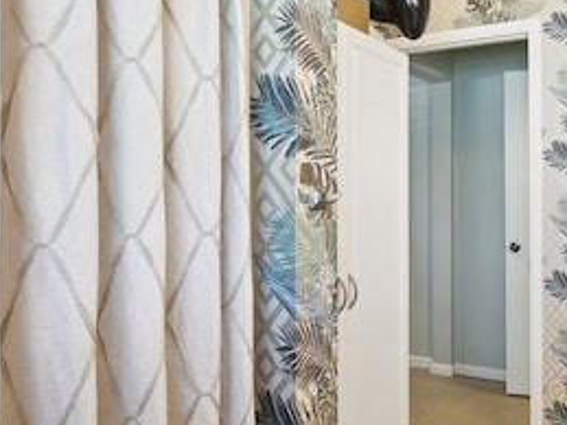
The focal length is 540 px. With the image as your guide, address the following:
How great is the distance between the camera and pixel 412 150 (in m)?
4.00

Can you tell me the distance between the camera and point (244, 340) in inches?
39.6

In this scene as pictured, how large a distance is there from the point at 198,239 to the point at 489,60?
324 cm

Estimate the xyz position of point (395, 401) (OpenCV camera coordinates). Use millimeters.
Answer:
(418, 691, 1931)

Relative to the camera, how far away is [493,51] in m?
3.52

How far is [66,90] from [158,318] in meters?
0.34

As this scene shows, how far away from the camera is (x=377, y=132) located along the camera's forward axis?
5.90 feet

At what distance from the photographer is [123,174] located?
0.87 metres

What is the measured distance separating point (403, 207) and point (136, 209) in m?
1.28

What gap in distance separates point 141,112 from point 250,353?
0.45 metres

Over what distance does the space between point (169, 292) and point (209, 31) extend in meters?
0.44

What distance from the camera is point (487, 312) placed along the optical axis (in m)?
3.67

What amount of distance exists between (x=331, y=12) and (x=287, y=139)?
1.13 ft

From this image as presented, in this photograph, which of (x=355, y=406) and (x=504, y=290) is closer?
(x=355, y=406)

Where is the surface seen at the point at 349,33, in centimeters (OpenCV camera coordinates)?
(21, -54, 164)

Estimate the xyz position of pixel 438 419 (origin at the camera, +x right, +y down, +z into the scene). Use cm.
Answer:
(92, 122, 305)

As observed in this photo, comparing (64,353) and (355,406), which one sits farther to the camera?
(355,406)

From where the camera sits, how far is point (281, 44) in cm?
112

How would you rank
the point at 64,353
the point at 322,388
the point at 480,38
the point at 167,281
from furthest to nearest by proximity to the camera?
the point at 480,38
the point at 322,388
the point at 167,281
the point at 64,353

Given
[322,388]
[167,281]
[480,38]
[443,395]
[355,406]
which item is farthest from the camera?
[443,395]

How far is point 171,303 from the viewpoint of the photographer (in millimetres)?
945

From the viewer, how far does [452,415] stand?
310 centimetres

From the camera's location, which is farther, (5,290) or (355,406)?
(355,406)
